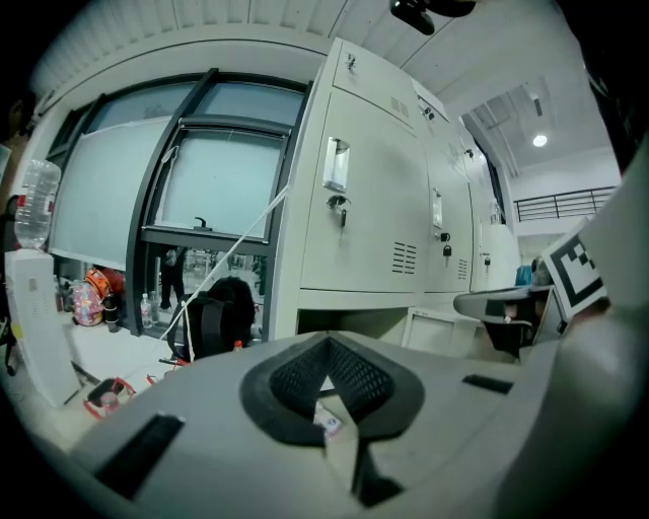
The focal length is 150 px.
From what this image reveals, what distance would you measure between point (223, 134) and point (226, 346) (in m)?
1.303

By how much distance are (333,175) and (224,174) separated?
0.949m

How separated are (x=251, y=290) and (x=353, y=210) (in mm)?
869

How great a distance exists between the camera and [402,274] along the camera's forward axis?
291 millimetres

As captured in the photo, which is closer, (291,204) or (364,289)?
(291,204)

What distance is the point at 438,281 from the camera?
0.339 meters

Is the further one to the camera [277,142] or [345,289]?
[277,142]

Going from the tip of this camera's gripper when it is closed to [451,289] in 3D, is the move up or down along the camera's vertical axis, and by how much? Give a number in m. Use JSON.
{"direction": "down", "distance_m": 0.037}

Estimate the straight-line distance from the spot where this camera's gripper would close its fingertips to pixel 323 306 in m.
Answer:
0.127

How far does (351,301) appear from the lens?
25.1 centimetres

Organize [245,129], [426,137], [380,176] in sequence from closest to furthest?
[380,176]
[426,137]
[245,129]

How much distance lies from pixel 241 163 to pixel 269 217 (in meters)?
0.430

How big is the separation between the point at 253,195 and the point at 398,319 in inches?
38.58

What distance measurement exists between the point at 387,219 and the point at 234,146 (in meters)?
1.137

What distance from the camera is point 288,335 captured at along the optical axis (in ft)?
0.707

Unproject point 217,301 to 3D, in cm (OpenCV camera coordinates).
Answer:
(-47.2, 19.0, 57.5)

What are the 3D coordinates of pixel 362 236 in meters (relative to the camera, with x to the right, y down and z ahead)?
(0.063, -0.037, 0.258)

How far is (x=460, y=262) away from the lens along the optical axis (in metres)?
0.384

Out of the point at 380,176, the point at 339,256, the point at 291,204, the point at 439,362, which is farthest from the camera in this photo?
the point at 380,176

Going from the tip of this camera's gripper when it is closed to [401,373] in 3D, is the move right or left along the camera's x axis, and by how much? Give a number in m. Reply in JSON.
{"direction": "right", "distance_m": 0.027}

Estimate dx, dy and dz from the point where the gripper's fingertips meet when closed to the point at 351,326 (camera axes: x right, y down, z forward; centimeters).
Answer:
(8.9, 20.7, 43.7)

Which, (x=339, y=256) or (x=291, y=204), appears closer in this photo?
(x=291, y=204)

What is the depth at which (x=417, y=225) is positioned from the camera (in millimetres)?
308

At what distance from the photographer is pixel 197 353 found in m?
0.474

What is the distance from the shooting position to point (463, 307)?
0.147 meters

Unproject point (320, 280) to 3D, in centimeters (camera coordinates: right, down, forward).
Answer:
(-0.7, 3.4, 23.3)

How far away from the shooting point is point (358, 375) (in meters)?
0.074
